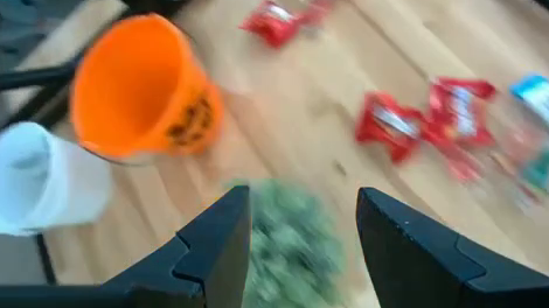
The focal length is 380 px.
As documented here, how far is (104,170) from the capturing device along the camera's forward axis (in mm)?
576

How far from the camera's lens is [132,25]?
1.461ft

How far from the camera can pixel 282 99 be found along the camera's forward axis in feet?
1.62

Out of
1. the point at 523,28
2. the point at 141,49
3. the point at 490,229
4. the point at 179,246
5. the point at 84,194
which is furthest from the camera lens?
the point at 84,194

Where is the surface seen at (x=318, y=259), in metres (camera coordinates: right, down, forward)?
(0.037, 0.090, 0.325)

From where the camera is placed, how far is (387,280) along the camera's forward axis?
0.09 m

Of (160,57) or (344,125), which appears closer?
(344,125)

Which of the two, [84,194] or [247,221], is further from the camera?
[84,194]

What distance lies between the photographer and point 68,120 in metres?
0.65

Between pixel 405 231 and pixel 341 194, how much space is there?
36.3 cm

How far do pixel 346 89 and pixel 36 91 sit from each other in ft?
1.78

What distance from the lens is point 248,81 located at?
52.1 cm

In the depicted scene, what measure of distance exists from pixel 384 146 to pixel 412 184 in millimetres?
53

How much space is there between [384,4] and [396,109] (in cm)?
15.1

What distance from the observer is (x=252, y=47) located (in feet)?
1.74

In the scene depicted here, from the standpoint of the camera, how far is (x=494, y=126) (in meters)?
0.39

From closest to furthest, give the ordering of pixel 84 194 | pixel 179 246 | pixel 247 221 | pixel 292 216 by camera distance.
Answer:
pixel 179 246
pixel 247 221
pixel 292 216
pixel 84 194

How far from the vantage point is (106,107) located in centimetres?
48.1

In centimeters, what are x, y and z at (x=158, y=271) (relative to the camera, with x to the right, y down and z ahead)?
(-1.9, 1.9, 6.1)

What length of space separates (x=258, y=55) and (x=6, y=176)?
1.326ft

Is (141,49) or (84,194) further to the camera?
(84,194)

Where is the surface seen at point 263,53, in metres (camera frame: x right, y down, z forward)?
(-0.015, -0.139, 0.522)

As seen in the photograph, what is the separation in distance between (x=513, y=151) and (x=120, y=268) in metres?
0.51
